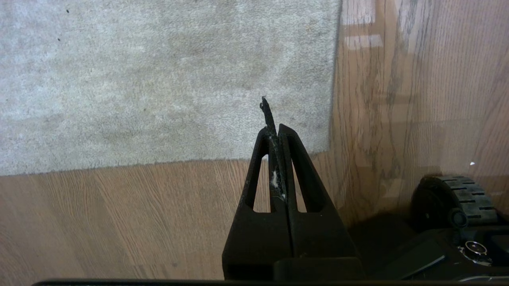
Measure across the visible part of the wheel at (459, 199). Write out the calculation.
Physical size ≈ 13.5 cm
Edges: (411, 205), (488, 197)
Size in pixels = sqrt((488 - 411)^2 + (205 - 197)^2) = 77 px
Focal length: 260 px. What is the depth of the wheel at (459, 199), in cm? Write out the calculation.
Depth = focal length * physical size / size in pixels = 260 * 13.5 / 77 = 45.6 cm
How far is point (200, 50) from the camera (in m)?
0.418
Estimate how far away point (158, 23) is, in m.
0.403
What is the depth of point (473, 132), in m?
0.482
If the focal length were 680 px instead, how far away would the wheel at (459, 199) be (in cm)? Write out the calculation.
Depth = focal length * physical size / size in pixels = 680 * 13.5 / 77 = 119.2 cm
